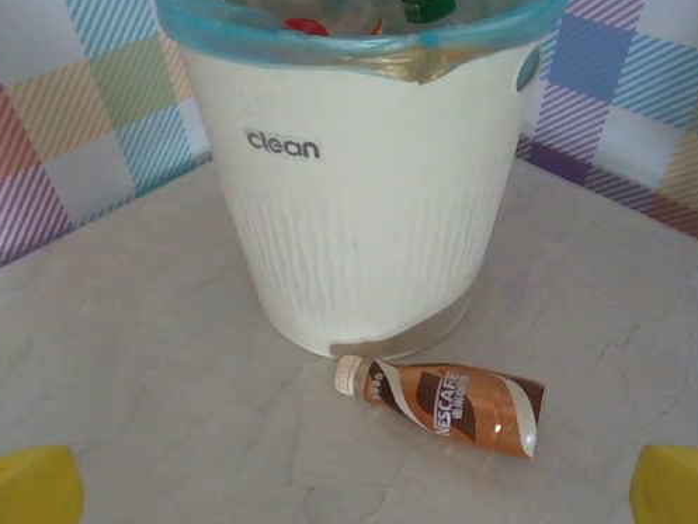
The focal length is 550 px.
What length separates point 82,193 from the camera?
2.145 feet

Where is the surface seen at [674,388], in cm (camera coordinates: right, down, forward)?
(27.8, 10.8, 46.5)

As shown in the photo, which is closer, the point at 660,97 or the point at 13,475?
the point at 13,475

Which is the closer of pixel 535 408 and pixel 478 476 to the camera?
pixel 535 408

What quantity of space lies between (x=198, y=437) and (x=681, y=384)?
411 mm

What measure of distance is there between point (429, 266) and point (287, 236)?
108 mm

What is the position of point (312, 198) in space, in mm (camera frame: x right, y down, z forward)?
(-23, -40, 352)

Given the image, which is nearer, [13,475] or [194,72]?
[13,475]

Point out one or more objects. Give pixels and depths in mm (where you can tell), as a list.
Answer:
- light blue liner (191, 6): 300 mm
- pale marbled table (163, 406): 468 mm
- red cap (305, 25)
- plaid wall (37, 97): 570 mm
- cream-white bin (360, 210): 355 mm

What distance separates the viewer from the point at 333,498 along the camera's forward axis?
1.335ft

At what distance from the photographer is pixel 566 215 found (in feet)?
2.078

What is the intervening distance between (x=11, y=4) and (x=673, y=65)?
674 millimetres

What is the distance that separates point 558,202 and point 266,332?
37.5 cm

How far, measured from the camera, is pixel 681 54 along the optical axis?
0.582m

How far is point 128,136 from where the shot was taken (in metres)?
0.664

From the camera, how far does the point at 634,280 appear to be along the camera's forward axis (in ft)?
1.831

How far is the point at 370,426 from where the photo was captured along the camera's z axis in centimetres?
44.8

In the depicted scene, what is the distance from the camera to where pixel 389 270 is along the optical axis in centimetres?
40.2
